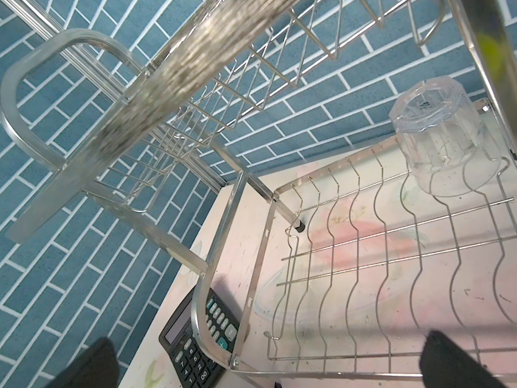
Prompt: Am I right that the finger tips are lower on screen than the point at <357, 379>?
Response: No.

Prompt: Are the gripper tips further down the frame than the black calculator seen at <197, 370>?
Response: No.

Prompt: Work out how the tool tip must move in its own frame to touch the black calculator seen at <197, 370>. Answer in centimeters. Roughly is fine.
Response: Go 10 centimeters left, 37 centimeters down and 23 centimeters forward.

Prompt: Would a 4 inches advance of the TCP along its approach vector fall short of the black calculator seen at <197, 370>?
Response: yes

